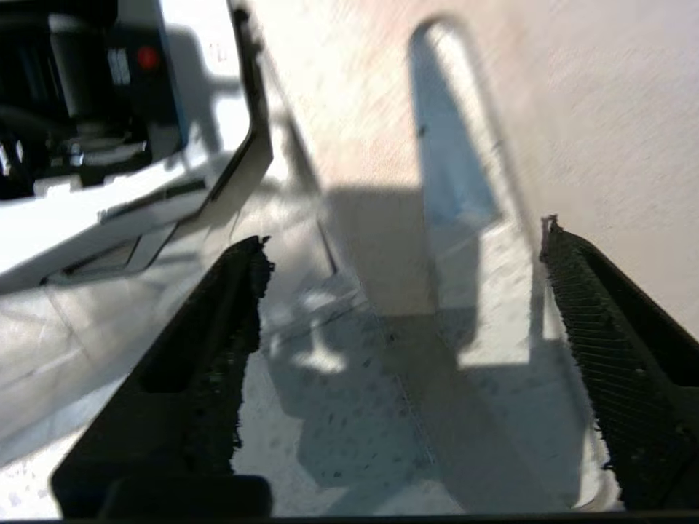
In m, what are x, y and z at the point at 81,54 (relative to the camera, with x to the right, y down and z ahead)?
(-0.335, -0.261, 0.595)

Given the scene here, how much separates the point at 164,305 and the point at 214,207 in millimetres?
192

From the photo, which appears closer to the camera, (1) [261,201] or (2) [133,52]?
(2) [133,52]

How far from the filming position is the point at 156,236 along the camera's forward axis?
674mm

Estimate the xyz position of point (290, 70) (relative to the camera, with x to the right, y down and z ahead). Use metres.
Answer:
(-0.014, -0.046, 0.113)

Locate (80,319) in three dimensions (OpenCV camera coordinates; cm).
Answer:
(-45.5, 9.7, 80.4)

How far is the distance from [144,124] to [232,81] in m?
0.126

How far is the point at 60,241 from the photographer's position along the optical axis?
60.1 cm

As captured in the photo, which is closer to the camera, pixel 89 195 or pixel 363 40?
pixel 363 40

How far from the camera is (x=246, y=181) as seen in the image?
0.826 meters

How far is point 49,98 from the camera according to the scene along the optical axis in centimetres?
59.3

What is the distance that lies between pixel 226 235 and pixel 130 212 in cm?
22.4

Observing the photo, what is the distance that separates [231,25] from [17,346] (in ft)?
2.038

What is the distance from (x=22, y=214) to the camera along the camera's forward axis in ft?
1.924

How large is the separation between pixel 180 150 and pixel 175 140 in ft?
0.046

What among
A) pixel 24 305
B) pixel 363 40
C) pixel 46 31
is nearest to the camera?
pixel 363 40

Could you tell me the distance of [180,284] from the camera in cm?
82.7

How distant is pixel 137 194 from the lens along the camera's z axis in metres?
0.614

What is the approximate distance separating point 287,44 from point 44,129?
2.067 feet

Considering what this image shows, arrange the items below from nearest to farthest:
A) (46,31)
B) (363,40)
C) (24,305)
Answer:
(363,40) → (46,31) → (24,305)

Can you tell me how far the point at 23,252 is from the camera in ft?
1.947

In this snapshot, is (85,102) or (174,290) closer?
(85,102)

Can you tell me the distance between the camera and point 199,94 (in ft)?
2.002
